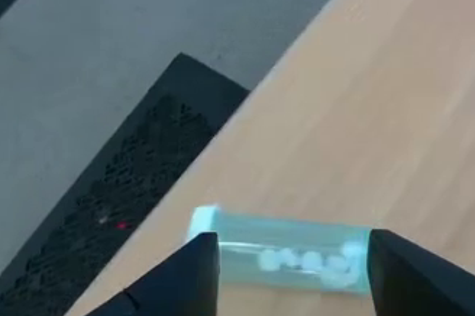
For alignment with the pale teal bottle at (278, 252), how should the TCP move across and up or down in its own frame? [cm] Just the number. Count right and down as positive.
(-0.1, 2.1)
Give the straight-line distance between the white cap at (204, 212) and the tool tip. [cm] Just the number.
6.3
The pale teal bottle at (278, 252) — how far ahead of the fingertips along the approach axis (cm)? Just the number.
3.6
